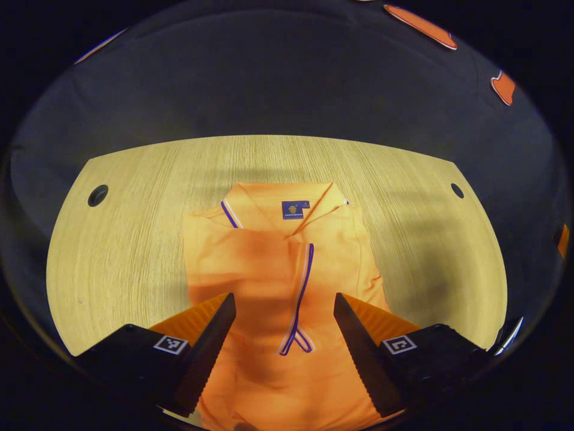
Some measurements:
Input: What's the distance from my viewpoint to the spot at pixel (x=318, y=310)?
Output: About 19.3 cm
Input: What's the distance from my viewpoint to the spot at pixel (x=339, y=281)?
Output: About 21.5 cm
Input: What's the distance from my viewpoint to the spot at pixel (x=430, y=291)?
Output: About 22.1 cm
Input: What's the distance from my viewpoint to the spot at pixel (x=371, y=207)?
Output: About 29.7 cm
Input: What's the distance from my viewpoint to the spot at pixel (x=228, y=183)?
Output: About 29.5 cm
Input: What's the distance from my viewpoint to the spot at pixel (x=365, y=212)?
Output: About 29.0 cm
